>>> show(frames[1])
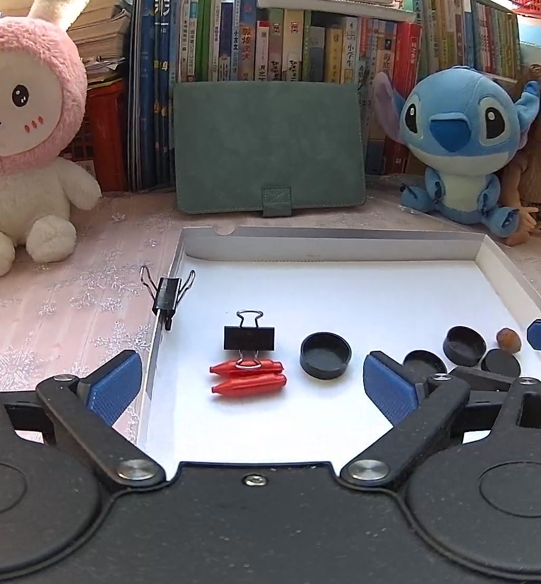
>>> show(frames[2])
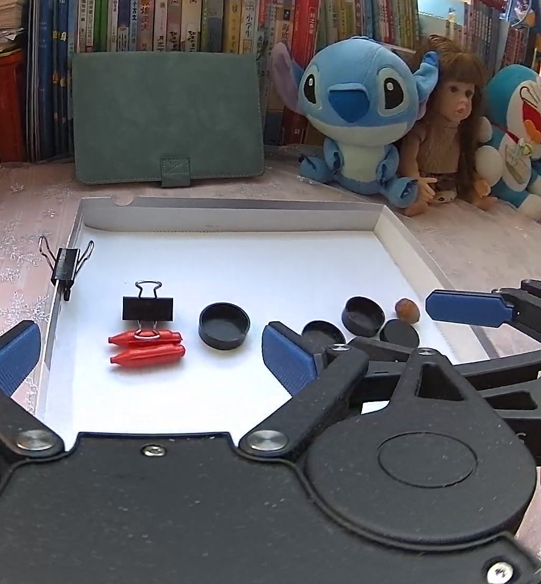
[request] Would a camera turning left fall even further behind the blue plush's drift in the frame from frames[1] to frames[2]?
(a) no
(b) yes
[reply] (a) no
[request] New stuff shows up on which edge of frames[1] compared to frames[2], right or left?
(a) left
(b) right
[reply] (a) left
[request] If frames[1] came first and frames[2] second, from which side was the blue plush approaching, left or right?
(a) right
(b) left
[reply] (a) right
